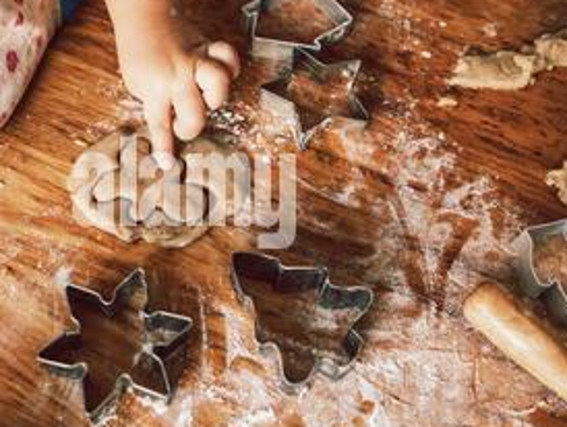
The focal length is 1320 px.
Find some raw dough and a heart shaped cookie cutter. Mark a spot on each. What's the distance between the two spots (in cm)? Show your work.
Raw dough: at (156, 191), depth ≈ 70.8 cm
Heart shaped cookie cutter: at (555, 287), depth ≈ 67.5 cm
Offset in the image plane ≈ 21.0 cm
Depth offset = 70.8 - 67.5 = 3.3 cm
Total distance = √(offset in the image plane² + depth offset²) = √(21.0² + 3.3²) = 21.3 cm
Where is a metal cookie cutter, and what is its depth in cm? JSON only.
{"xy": [145, 359], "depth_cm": 66.2}
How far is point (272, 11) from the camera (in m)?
0.78
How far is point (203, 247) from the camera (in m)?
0.69
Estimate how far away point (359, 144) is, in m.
0.73
